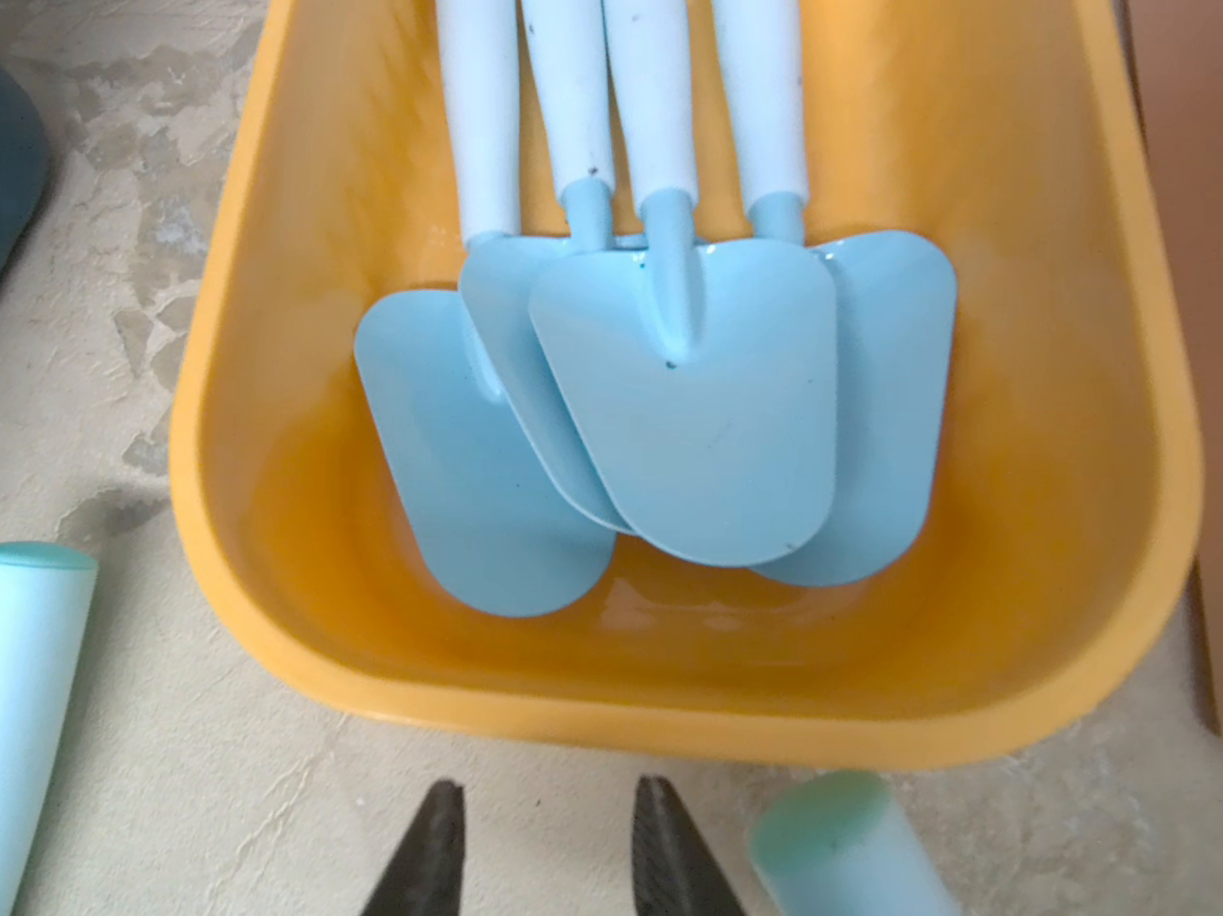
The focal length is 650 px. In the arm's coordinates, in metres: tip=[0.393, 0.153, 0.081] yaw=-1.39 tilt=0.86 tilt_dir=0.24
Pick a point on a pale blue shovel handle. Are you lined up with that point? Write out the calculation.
Pale blue shovel handle: pixel (753, 80)
Where the gripper would land, going straight down: (567, 803)
Gap right in the picture ≈ 0.052 m
Gap up in the picture ≈ 0.171 m
Picture right, in the arm's axes = (cos(yaw), sin(yaw)) = (cos(-1.39), sin(-1.39)) = (0.180, -0.984)
Picture up, in the arm's axes = (-sin(yaw), cos(yaw)) = (0.984, 0.180)
Move = gap right · picture right + gap up · picture up = 0.052 · (0.180, -0.984) + 0.171 · (0.984, 0.180) = (0.178, -0.020) m
New position = tip + move = (0.393, 0.153) + (0.178, -0.020) = (0.571, 0.133) m
Distance to move = √(0.178² + (-0.020)²) = 0.179 m
Lined up (within 0.02 m)? 0.179 ≥ 0.02, so no
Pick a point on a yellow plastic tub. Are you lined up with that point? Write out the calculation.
Yellow plastic tub: pixel (971, 117)
Where the gripper would land, going straight down: (567, 803)
Gap right in the picture ≈ 0.097 m
Gap up in the picture ≈ 0.141 m
Picture right, in the arm's axes = (cos(yaw), sin(yaw)) = (cos(-1.39), sin(-1.39)) = (0.180, -0.984)
Picture up, in the arm's axes = (-sin(yaw), cos(yaw)) = (0.984, 0.180)
Move = gap right · picture right + gap up · picture up = 0.097 · (0.180, -0.984) + 0.141 · (0.984, 0.180) = (0.156, -0.070) m
New position = tip + move = (0.393, 0.153) + (0.156, -0.070) = (0.549, 0.083) m
Distance to move = √(0.156² + (-0.070)²) = 0.171 m
Lined up (within 0.02 m)? 0.171 ≥ 0.02, so no
